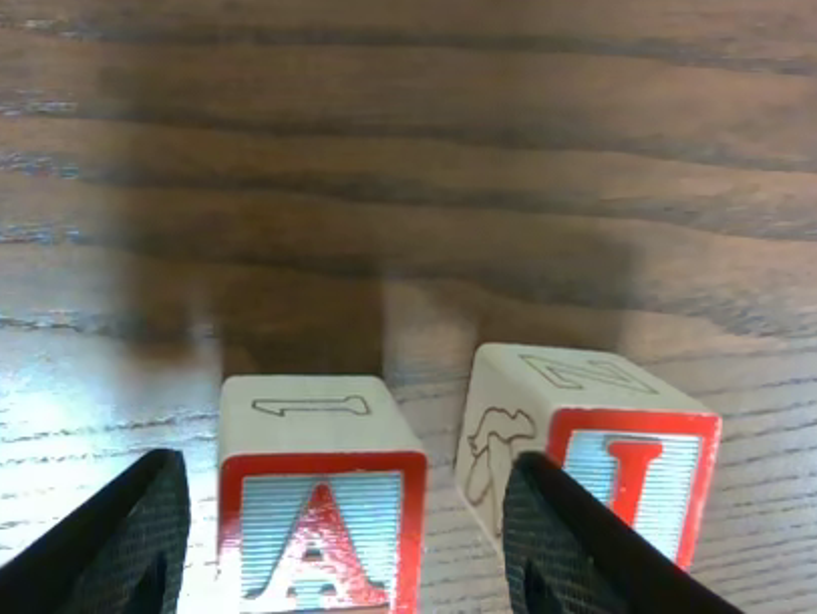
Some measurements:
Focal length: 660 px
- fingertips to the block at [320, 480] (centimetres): 0.6
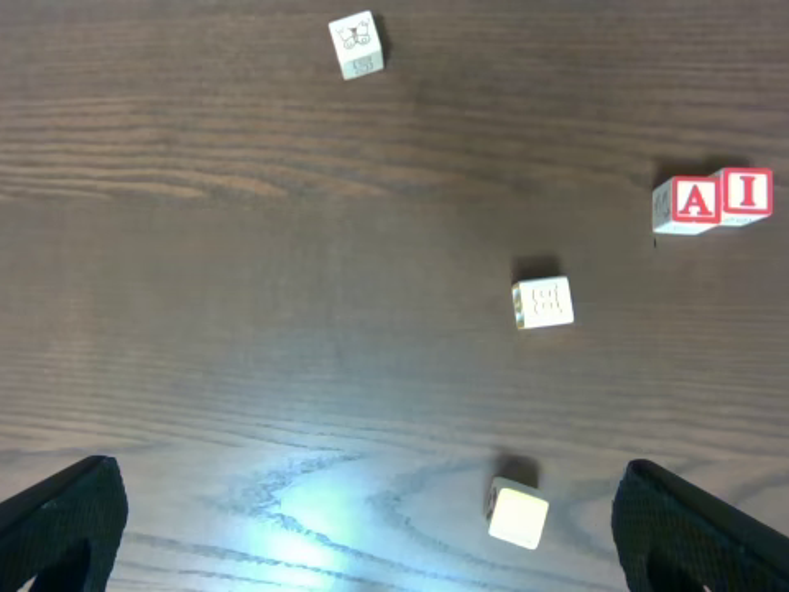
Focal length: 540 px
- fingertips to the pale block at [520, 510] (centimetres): 26.8
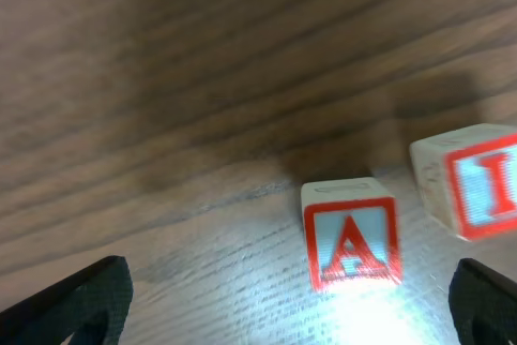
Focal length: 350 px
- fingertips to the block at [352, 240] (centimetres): 2.6
